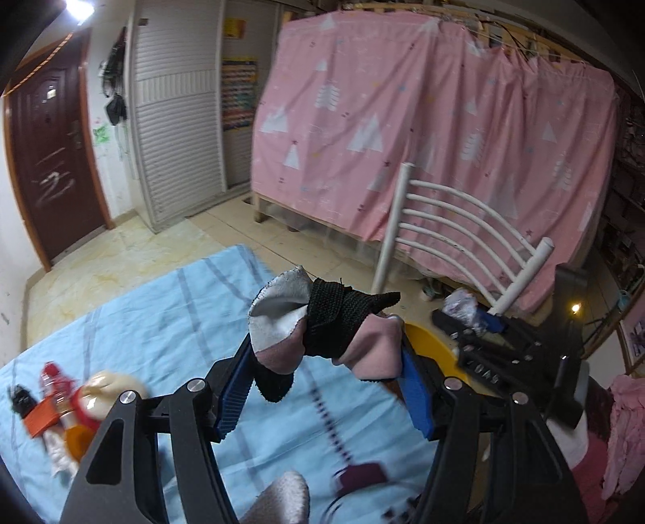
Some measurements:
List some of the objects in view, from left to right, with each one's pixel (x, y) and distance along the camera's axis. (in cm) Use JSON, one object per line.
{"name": "white metal chair", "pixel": [383, 272], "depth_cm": 61.9}
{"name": "yellow bowl", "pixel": [424, 343], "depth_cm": 41.0}
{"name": "crumpled plastic bag", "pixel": [461, 305], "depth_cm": 21.3}

